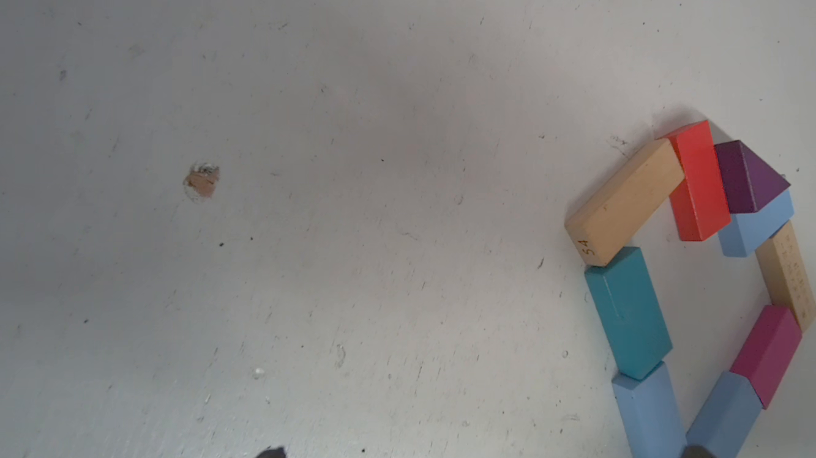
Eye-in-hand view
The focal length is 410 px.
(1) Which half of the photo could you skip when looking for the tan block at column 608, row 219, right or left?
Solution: Left
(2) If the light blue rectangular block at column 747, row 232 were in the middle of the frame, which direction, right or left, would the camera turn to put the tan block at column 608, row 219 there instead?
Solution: Left
